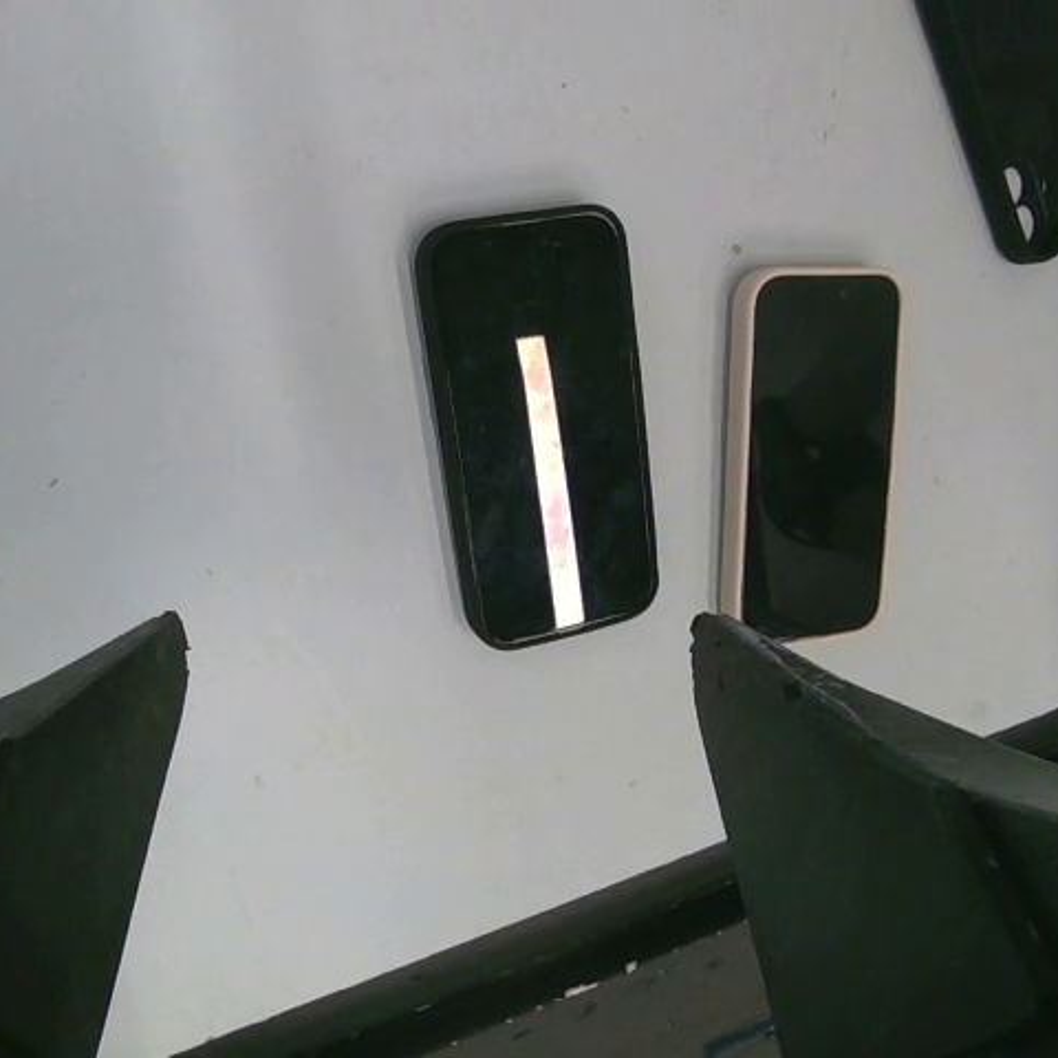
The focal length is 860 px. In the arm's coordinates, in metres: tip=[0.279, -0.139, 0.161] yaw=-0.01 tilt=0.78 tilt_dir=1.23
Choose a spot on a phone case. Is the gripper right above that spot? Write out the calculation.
Phone case: pixel (1028, 67)
Going straight down, the gripper lands at: (306, 521)
Error right in the image ~ 0.292 m
Error up in the image ~ 0.172 m
Image right, in the arm's axes = (cos(yaw), sin(yaw)) = (cos(-0.01), sin(-0.01)) = (1.000, -0.010)
Image up, in the arm's axes = (-sin(yaw), cos(yaw)) = (0.010, 1.000)
Move = error right * image right + error up * image up = 0.292 * (1.000, -0.010) + 0.172 * (0.010, 1.000) = (0.294, 0.169) m
Target = tip + move = (0.279, -0.139) + (0.294, 0.169) = (0.573, 0.030) m
Distance to move = sqrt(0.294**2 + 0.169**2) = 0.339 m
Lined up (within 0.02 m)? 0.339 >= 0.02, so no
